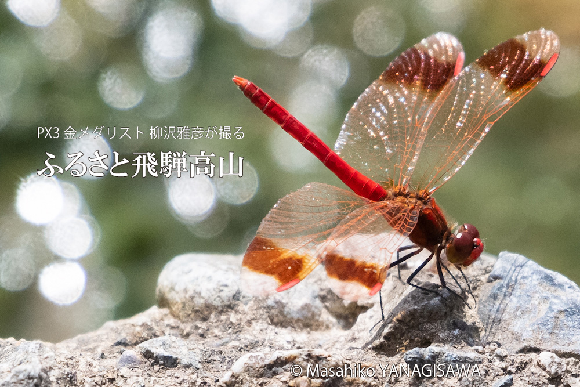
The photo places the rock at (223, 293) at a depth of 8 centimetres.
The depth at the red dragonfly at (391, 166) is 8 centimetres.
Pixel (305, 318) lies at roughly 8 centimetres from the camera.
Along the camera's viewing axis, pixel (405, 97) is 9 centimetres out.
The distance of pixel (405, 97) from the rock at (223, 293) is about 3 centimetres.
In camera coordinates, pixel (264, 307) has a depth of 8 centimetres.
Relative to the camera, pixel (348, 202) sits at a depth of 8 centimetres.
The segment joining pixel (305, 318) and the red dragonfly at (391, 166) has a length of 2 centimetres.
